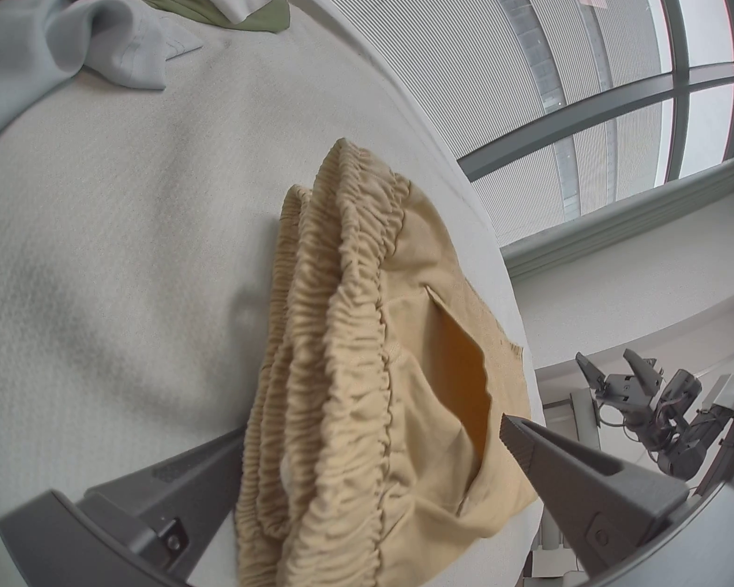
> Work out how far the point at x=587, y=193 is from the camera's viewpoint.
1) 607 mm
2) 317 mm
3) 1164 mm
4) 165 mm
3) 1164 mm
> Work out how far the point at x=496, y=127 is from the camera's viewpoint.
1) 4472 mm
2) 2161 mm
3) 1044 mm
3) 1044 mm
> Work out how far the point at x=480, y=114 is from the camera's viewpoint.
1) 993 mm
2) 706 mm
1) 993 mm
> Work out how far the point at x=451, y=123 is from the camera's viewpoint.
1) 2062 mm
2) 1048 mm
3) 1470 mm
2) 1048 mm
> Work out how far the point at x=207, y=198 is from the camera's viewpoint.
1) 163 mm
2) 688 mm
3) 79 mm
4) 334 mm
3) 79 mm
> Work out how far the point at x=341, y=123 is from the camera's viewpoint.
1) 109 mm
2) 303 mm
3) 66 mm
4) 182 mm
4) 182 mm
